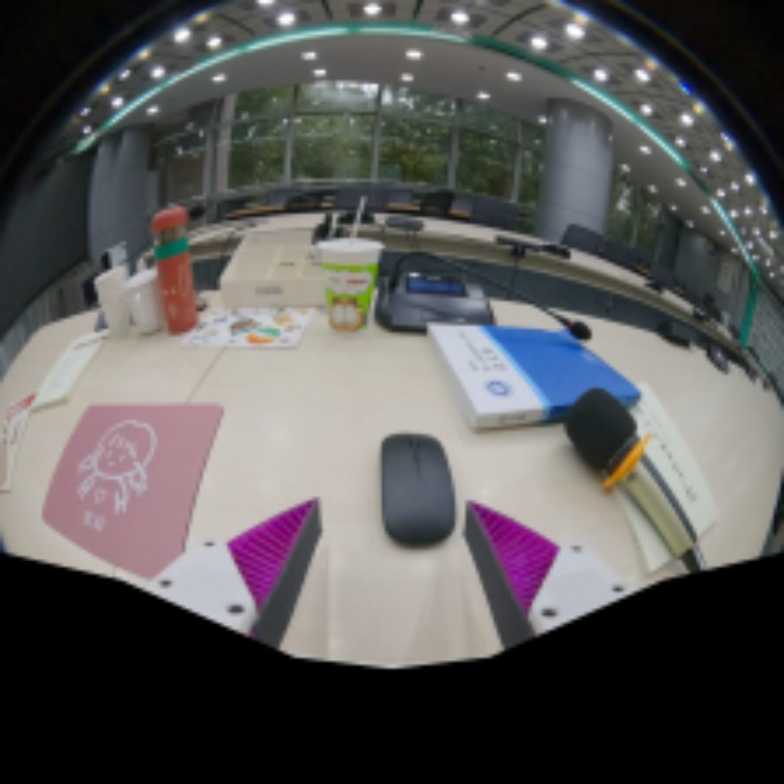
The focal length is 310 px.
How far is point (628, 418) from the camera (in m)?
0.235
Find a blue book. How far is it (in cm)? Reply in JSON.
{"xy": [502, 376], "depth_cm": 35.4}
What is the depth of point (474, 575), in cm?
19.0
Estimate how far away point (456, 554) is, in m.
0.204
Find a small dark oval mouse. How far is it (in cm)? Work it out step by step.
Location: (418, 495)
Opposite edges: (383, 490), (453, 490)
Size in the image = 453 - 383 = 70 px
Physical size: about 5.4 cm
Depth = focal length * physical size / size in the image = 310 * 5.4 / 70 = 23.9 cm
